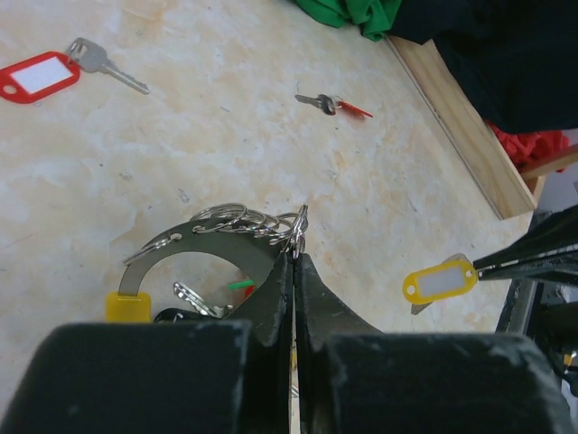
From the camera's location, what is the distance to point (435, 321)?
359mm

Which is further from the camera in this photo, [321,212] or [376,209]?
[376,209]

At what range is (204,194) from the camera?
251mm

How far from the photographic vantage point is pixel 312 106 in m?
0.36

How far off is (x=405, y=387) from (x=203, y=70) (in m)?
0.31

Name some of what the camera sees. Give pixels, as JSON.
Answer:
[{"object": "keyring", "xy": [194, 237]}]

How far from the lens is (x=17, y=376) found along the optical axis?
15.9 centimetres

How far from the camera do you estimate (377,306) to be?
1.033ft

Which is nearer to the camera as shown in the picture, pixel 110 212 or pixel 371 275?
pixel 110 212

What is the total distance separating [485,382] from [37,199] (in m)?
0.22

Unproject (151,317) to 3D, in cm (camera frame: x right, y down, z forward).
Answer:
(-8.2, 5.7, 20.1)

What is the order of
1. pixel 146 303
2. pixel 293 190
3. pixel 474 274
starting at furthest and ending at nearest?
pixel 293 190, pixel 474 274, pixel 146 303

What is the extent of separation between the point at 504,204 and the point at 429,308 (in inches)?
10.90

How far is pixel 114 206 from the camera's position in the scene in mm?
211

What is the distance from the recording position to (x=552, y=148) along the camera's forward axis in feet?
1.91

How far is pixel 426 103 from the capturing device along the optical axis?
0.54 m

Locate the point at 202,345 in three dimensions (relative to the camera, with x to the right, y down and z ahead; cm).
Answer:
(-0.9, 1.2, 3.4)

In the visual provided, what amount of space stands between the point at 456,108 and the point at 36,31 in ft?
1.65
